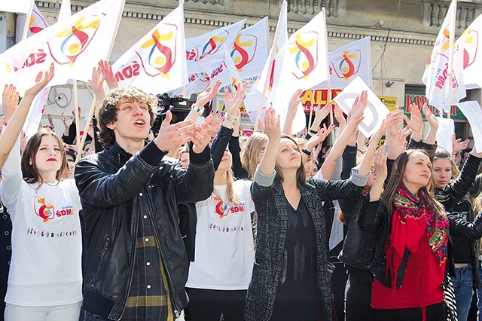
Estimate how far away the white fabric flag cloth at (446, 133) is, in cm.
685.9
